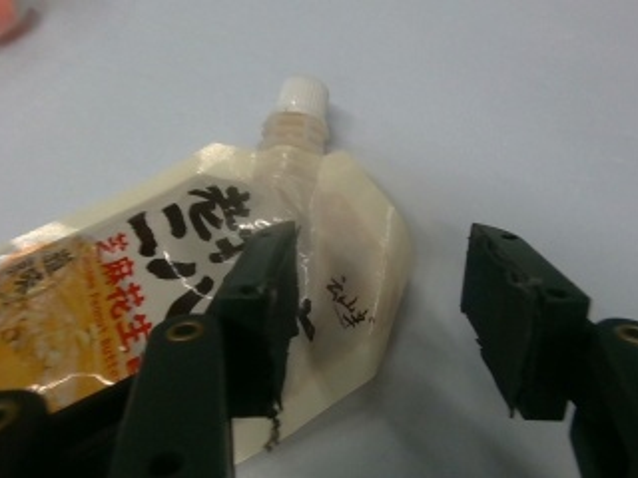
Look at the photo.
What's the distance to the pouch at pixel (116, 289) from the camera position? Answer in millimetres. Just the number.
114
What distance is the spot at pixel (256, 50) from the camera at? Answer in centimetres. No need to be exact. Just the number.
18
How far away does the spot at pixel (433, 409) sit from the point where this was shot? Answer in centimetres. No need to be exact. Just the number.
11
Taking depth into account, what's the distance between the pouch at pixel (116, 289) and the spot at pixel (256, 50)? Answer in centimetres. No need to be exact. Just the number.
12
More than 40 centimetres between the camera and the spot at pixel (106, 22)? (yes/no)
No.
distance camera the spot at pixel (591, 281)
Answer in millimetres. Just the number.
116
